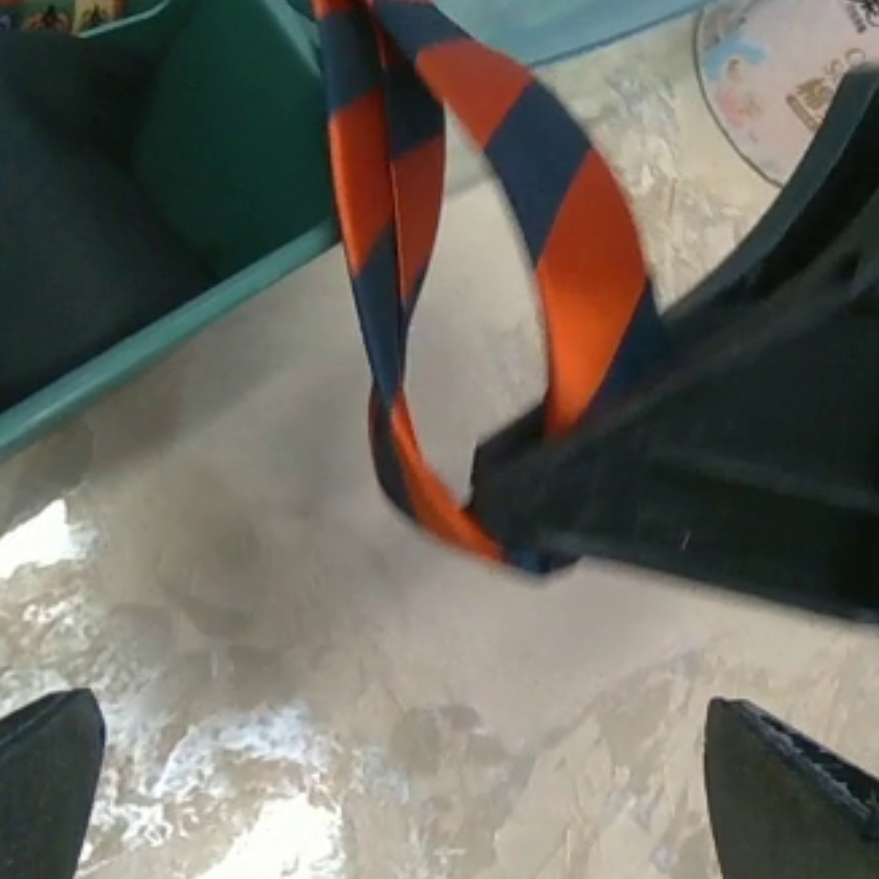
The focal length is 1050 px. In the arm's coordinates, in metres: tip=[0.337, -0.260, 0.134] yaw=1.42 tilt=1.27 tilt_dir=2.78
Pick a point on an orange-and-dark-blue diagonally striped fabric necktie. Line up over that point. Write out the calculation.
Orange-and-dark-blue diagonally striped fabric necktie: at (442, 65)
Going straight down, the gripper lands at: (114, 808)
Error right in the picture ≈ -0.005 m (measured in the arm's xy plane; from this camera angle, the point appears right of the landing spot)
Error up in the picture ≈ 0.101 m
Picture right, in the arm's axes = (cos(yaw), sin(yaw)) = (cos(1.42), sin(1.42)) = (0.150, 0.989)
Picture up, in the arm's axes = (-sin(yaw), cos(yaw)) = (-0.989, 0.150)
Move = error right × picture right + error up × picture up = -0.005 × (0.150, 0.989) + 0.101 × (-0.989, 0.150) = (-0.101, 0.010) m
Target = tip + move = (0.337, -0.260) + (-0.101, 0.010) = (0.236, -0.250) m
Length of the move = √((-0.101)² + 0.010²) = 0.101 m
Lined up to begin with (within 0.02 m)? 0.101 ≥ 0.02, so no
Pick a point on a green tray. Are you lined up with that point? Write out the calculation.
Green tray: at (232, 159)
Going straight down, the gripper lands at: (114, 808)
Error right in the picture ≈ -0.011 m (measured in the arm's xy plane; from this camera angle, the point appears right of the landing spot)
Error up in the picture ≈ 0.132 m
Picture right, in the arm's axes = (cos(yaw), sin(yaw)) = (cos(1.42), sin(1.42)) = (0.150, 0.989)
Picture up, in the arm's axes = (-sin(yaw), cos(yaw)) = (-0.989, 0.150)
Move = error right × picture right + error up × picture up = -0.011 × (0.150, 0.989) + 0.132 × (-0.989, 0.150) = (-0.132, 0.009) m
Target = tip + move = (0.337, -0.260) + (-0.132, 0.009) = (0.205, -0.251) m
Length of the move = √((-0.132)² + 0.009²) = 0.132 m
Lined up (within 0.02 m)? 0.132 ≥ 0.02, so no
